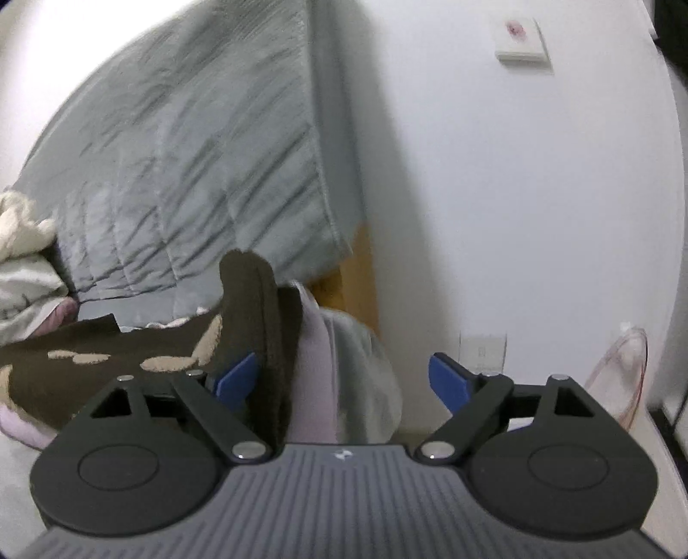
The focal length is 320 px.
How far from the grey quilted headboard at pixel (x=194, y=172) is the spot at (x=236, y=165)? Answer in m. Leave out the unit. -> 0.071
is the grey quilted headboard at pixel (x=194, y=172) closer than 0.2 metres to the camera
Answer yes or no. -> no
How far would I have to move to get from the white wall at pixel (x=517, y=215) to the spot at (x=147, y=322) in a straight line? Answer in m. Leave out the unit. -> 0.577
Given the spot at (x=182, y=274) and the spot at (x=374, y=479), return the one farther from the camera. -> spot at (x=182, y=274)
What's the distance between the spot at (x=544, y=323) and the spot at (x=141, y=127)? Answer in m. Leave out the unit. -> 0.712
